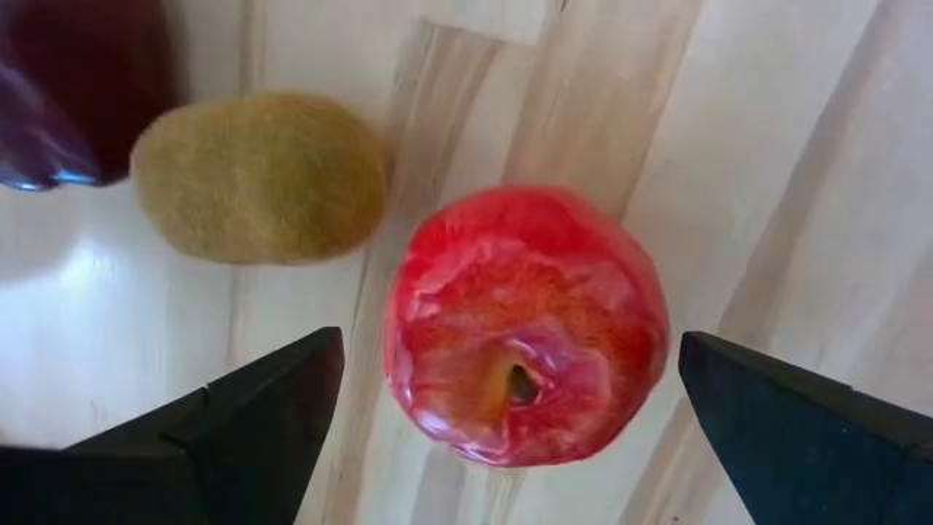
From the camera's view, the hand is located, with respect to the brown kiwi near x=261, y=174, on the right.
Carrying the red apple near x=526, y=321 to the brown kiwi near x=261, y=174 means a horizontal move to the left in the frame.
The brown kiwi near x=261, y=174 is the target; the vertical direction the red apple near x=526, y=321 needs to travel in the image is up.
